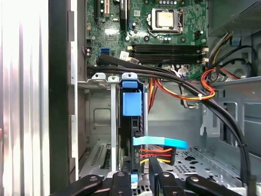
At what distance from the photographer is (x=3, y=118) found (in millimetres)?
323

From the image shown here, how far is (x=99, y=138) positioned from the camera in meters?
0.330

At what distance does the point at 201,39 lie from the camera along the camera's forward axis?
33.1 centimetres

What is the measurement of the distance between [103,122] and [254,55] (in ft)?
1.145

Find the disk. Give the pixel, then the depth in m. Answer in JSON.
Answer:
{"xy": [131, 122], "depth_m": 0.185}

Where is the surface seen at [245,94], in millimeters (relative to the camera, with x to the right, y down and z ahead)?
(165, -8, 230)

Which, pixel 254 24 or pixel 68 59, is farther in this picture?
pixel 254 24

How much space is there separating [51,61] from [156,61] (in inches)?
8.10

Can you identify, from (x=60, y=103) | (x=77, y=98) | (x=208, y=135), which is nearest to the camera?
(x=60, y=103)

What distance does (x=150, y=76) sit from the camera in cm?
25.8

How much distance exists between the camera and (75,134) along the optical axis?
0.551ft

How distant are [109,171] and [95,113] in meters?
0.146

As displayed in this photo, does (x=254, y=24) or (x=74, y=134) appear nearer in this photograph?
(x=74, y=134)

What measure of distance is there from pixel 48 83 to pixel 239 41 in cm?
38.2

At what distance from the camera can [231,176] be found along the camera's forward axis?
21.3 centimetres

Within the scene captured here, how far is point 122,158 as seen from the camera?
0.610 ft

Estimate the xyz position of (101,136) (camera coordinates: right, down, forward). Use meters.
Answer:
(-0.059, 0.076, 0.330)

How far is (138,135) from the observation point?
18.2cm
